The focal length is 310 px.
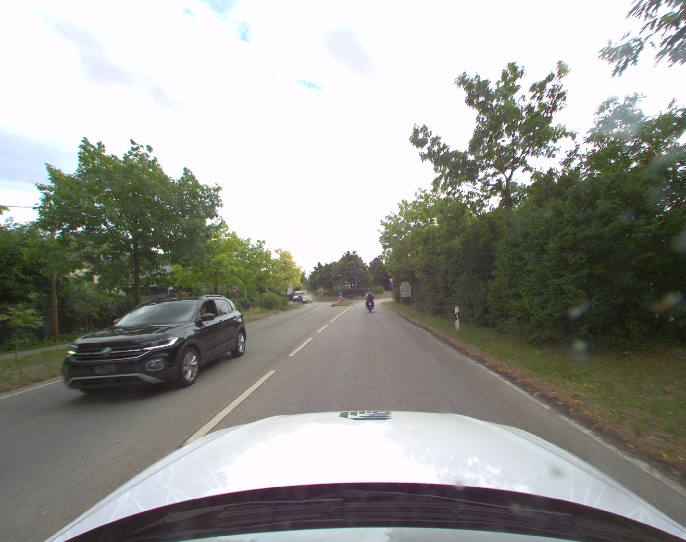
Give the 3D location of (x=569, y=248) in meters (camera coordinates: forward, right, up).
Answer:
(7.18, 5.37, 0.52)

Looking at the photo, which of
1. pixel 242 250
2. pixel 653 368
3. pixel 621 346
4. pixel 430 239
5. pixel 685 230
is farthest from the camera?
pixel 242 250

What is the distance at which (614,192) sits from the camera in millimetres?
6493

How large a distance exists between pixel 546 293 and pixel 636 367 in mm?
2509

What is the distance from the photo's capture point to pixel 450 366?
6.15m

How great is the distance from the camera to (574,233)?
6.57 m

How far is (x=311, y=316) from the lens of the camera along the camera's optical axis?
70.2ft

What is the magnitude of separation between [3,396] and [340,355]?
6.09m

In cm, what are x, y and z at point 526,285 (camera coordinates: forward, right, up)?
(823, 496, -40)

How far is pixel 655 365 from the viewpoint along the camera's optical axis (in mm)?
5344

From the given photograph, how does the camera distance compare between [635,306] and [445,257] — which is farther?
[445,257]

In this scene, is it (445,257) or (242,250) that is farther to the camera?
(242,250)

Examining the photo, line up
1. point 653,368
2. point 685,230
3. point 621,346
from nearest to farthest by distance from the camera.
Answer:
point 653,368
point 621,346
point 685,230

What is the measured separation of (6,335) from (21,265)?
3032 millimetres

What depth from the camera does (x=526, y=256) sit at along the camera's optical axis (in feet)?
25.1

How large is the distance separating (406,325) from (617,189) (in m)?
9.04

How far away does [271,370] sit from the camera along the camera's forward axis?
20.1 ft

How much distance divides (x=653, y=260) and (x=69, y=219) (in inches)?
612

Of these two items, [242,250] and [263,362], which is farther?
[242,250]

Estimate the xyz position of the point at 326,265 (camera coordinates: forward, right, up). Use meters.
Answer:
(69.42, -3.57, 0.92)

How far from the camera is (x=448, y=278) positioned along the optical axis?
15.5 m

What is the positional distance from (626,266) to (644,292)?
2.10ft

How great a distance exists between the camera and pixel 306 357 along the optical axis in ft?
24.2
